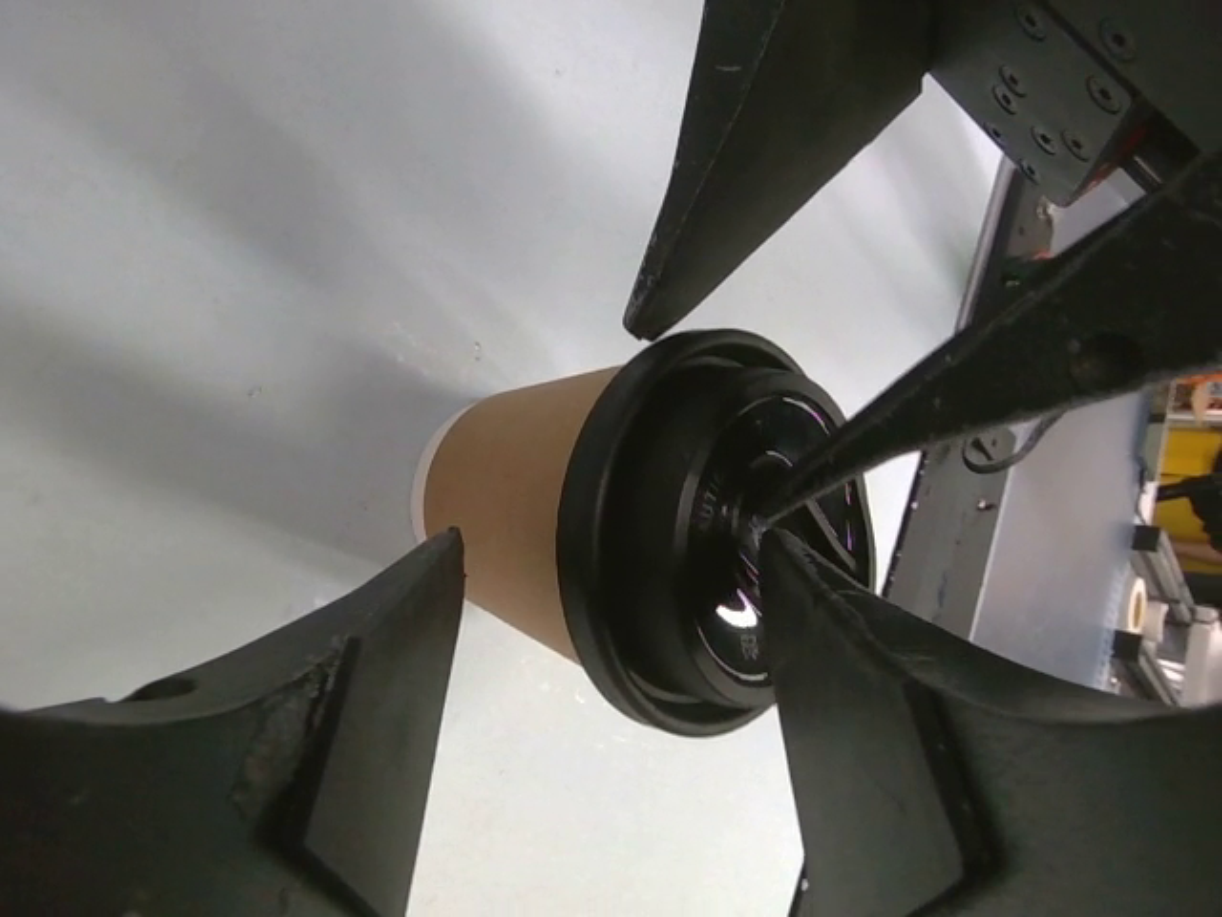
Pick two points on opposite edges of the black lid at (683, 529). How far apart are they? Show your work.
Physical size ≈ 8.2 cm
Edge pixels: (637, 719), (732, 331)
Apparent size = √((732 - 637)² + (719 - 331)²) = 399 px
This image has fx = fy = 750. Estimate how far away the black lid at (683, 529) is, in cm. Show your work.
Distance = focal length × physical size / apparent size = 750 × 8.2 / 399 = 15.4 cm
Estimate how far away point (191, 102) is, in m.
0.169
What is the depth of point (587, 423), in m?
0.145
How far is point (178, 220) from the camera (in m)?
0.169
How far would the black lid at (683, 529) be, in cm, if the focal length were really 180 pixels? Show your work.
Distance = focal length × physical size / apparent size = 180 × 8.2 / 399 = 3.7 cm
